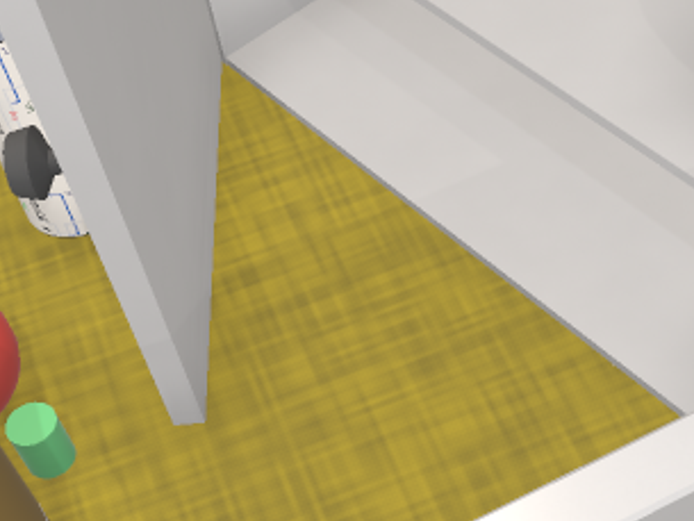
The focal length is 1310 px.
> How much farther than pixel (581, 431) is pixel (565, 137) from the camera in centimetres? No need to be exact. Leave out the unit.
10
> So how far away from us is pixel (233, 64) in this picture in centimetres? No need to be exact. Leave out the unit.
73
> the cylinder located at (39, 440) further than 100 cm from cam
No.
> From the camera, how far is pixel (126, 217) in centimetres? No need to be exact. Leave out the unit.
49
> Check which of pixel (358, 1) and pixel (456, 460) is farther from the camera.
pixel (358, 1)
> Tell me how far into the scene pixel (513, 83) sits, measured from the camera. [centimetres] No need to be exact. Leave out the unit.
70
> Measure the straight-line distance from pixel (126, 217) to the cylinder located at (39, 440). [centimetres] No need to be exact. Leave out the unit.
13
